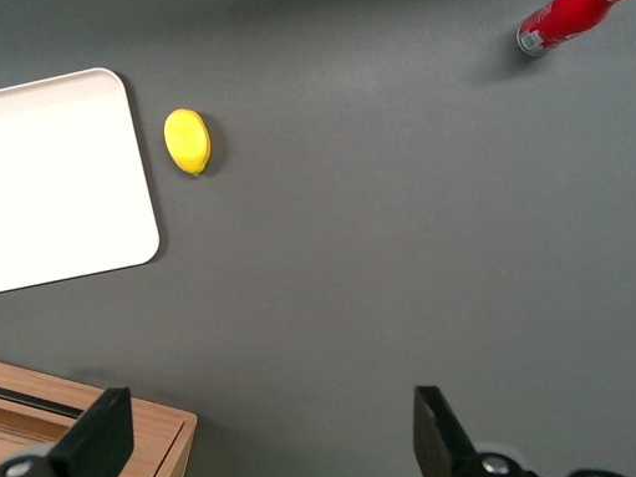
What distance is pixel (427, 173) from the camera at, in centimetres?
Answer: 65.9 centimetres
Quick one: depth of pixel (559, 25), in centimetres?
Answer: 53.9 centimetres
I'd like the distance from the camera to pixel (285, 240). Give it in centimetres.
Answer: 66.5 centimetres
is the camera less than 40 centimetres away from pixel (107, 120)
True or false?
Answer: false
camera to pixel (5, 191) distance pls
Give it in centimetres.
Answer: 64.3 centimetres
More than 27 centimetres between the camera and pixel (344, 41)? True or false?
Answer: true
